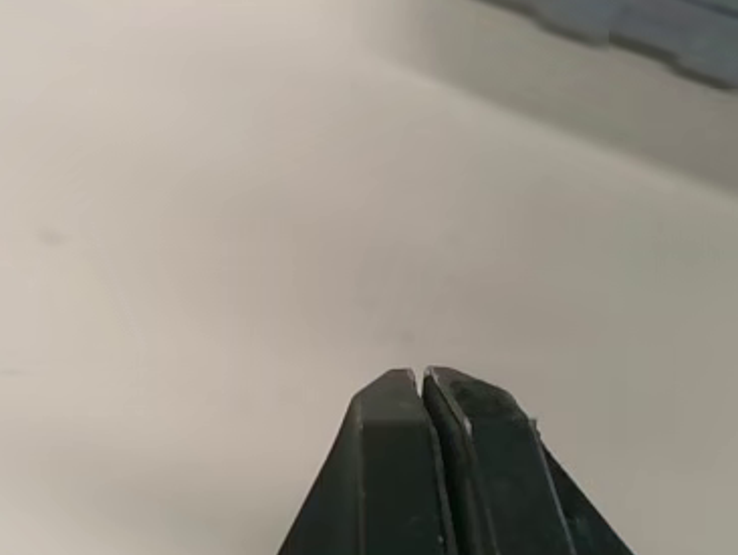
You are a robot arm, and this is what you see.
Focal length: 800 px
> Would you say pixel (438, 396) sits under 10 centimetres away from the camera?
yes
> What is the distance between the camera and pixel (432, 313)? I need it in centimetres. Reply in plain English.
Looking through the camera, pixel (432, 313) is about 13.8 centimetres away.
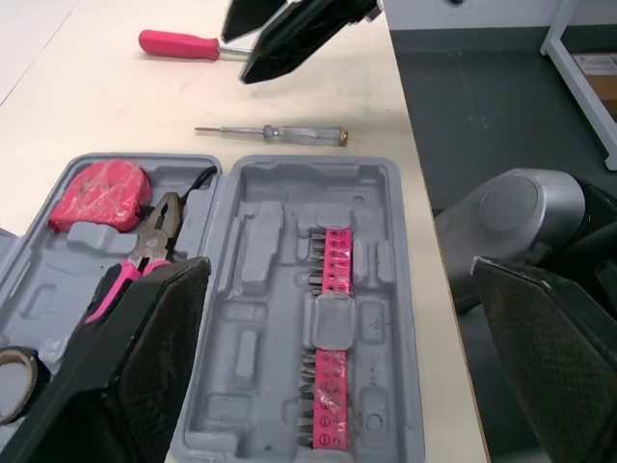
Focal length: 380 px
> Would you say pixel (172, 208) sits under 10 centimetres away from the camera?
no
> What is the distance between the camera and pixel (253, 133)? I need it in centimetres. Reply in plain English.
Looking through the camera, pixel (253, 133) is about 32.2 centimetres away.
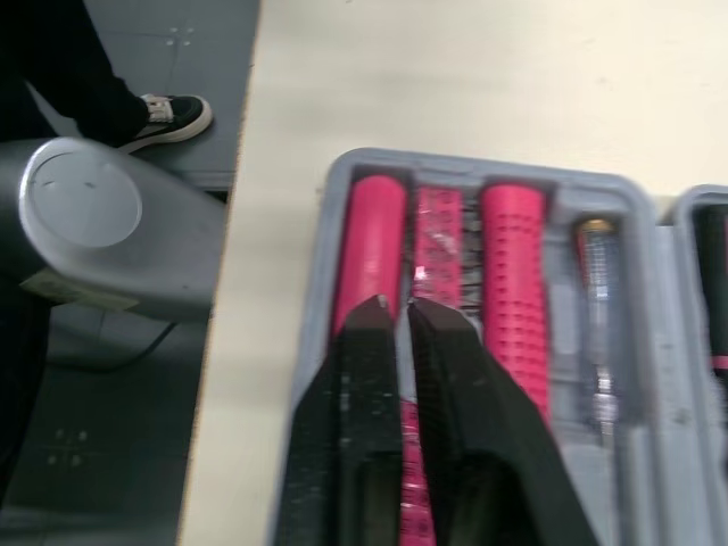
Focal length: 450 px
> Would you say pixel (234, 466) sits under 30 centimetres away from the camera?
yes
> What is the distance between the camera and pixel (432, 306)? I need it in centimetres. Reply in plain English.
Looking through the camera, pixel (432, 306) is about 9.0 centimetres away.
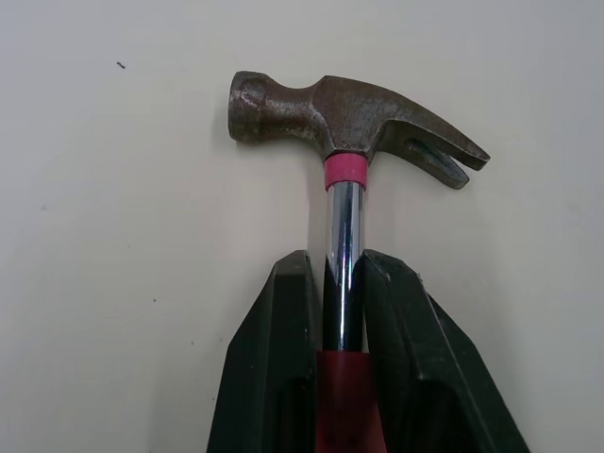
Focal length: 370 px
> Would you say pixel (515, 269) sits under 5 centimetres away from the camera?
no
> What is the distance between the camera and pixel (360, 401)? I need it in centimetres. Reply in plain English.
Looking through the camera, pixel (360, 401) is about 8.0 centimetres away.
